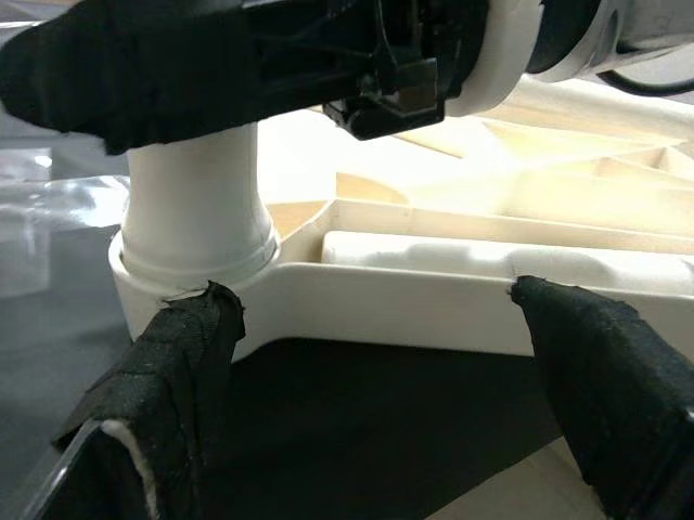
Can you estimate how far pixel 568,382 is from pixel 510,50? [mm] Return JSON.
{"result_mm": 92}
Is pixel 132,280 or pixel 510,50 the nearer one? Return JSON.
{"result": "pixel 510,50"}
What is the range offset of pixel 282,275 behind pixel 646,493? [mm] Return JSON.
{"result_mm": 90}
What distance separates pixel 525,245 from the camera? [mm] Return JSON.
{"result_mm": 197}
